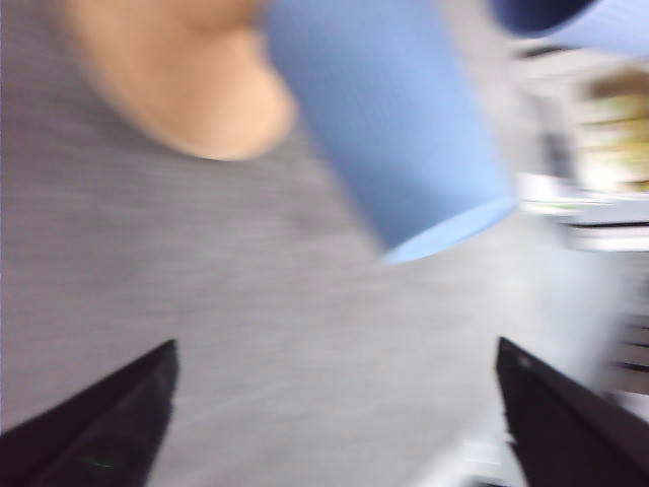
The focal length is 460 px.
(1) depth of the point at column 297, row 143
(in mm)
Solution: About 348 millimetres.
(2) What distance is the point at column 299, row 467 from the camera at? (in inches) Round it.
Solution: About 13 inches.
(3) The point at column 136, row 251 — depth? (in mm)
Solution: About 241 millimetres.
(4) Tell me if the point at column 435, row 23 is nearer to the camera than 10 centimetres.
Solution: No.
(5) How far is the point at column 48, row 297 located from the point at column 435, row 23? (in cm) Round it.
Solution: About 20 centimetres.
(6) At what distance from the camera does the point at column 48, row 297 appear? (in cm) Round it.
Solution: About 21 centimetres.
